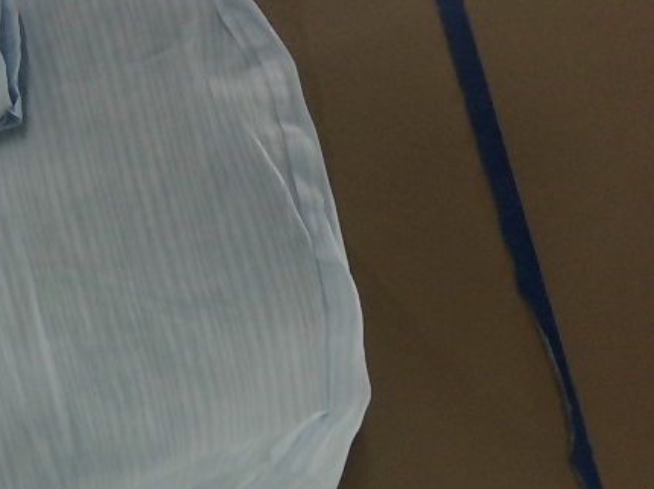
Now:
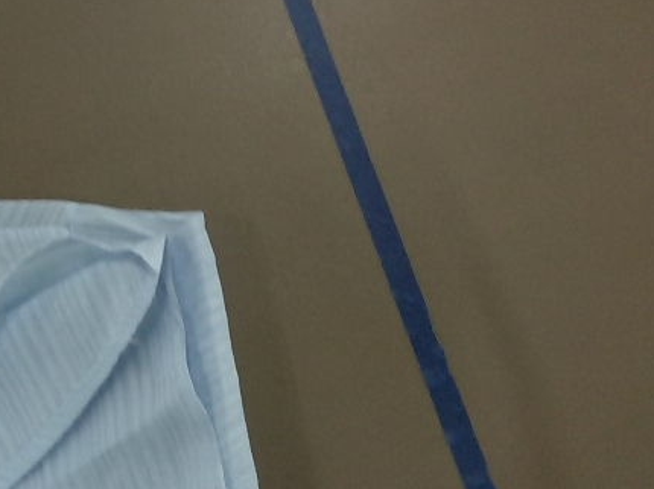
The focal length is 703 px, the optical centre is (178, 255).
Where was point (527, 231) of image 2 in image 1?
out of view
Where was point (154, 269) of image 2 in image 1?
out of view
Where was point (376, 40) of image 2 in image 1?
out of view
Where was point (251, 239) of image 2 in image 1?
out of view
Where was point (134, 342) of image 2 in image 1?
out of view
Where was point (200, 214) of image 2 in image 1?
out of view
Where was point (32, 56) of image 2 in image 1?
out of view
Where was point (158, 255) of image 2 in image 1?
out of view
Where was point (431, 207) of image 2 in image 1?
out of view
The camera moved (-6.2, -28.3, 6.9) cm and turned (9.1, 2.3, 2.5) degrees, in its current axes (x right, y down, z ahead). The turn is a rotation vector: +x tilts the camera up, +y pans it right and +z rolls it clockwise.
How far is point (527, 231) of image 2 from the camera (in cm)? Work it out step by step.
Same point in image 1: out of view, so can't triangulate
Depth ≈ 25.7 cm
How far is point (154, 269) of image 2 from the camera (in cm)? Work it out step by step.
Same point in image 1: out of view, so can't triangulate
Depth ≈ 27.2 cm
